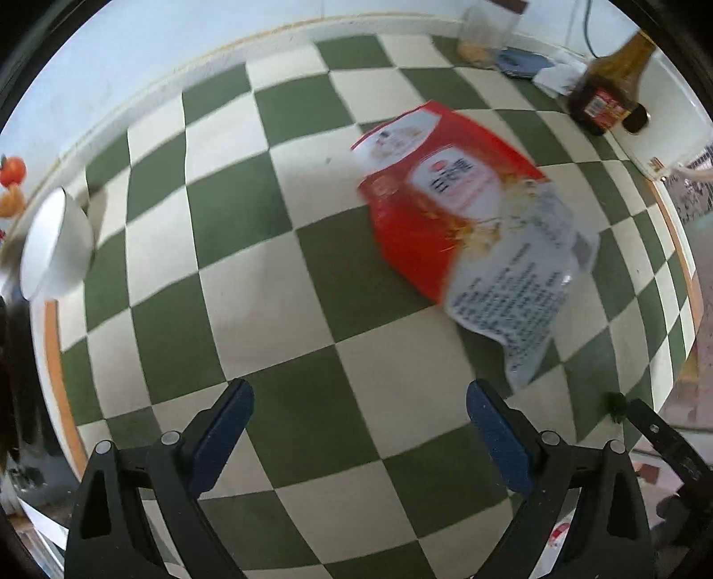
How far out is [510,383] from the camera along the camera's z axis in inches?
6.22

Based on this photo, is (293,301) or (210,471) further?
(293,301)

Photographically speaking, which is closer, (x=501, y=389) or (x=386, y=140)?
(x=501, y=389)

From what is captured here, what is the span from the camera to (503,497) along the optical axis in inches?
5.67

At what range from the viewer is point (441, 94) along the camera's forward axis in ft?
0.682

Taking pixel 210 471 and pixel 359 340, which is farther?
pixel 359 340

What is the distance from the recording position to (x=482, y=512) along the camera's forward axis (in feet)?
0.466

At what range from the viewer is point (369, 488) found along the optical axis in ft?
0.486

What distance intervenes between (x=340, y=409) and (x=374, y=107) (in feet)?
0.810

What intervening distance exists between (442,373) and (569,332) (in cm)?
11.5

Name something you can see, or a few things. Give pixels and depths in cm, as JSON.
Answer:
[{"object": "red food wrapper", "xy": [463, 231], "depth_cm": 16.1}, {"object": "worktop", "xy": [276, 250], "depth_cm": 17.7}]

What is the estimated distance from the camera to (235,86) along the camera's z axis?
0.208 m

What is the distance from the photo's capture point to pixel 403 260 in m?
0.167

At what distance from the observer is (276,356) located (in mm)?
163

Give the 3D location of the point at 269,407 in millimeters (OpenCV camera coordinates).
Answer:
(-56, 66, 157)

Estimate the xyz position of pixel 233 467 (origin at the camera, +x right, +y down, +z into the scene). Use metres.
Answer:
(-0.086, 0.114, 0.149)

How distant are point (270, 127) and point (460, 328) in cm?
22.6

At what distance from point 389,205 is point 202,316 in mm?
149
